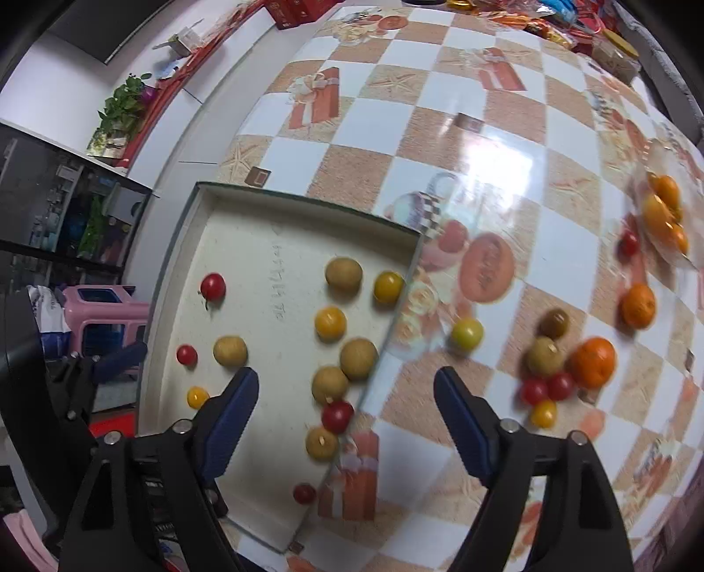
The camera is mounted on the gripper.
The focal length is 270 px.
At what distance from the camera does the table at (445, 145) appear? 0.183 metres
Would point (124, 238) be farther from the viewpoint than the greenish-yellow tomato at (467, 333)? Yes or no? yes
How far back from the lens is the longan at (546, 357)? 0.132 metres
